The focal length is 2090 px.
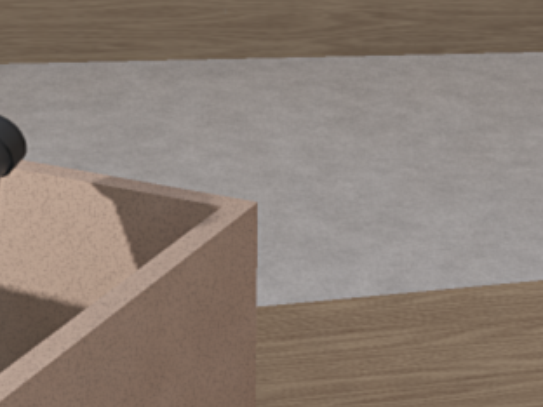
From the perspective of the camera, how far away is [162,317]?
0.97m

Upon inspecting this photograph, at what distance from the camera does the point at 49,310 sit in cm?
111.3

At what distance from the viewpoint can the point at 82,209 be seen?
108.3 centimetres

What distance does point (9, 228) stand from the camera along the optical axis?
3.629ft

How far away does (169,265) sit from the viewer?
0.98 m

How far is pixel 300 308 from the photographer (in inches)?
57.78

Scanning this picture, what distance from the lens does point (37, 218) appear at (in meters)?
1.10
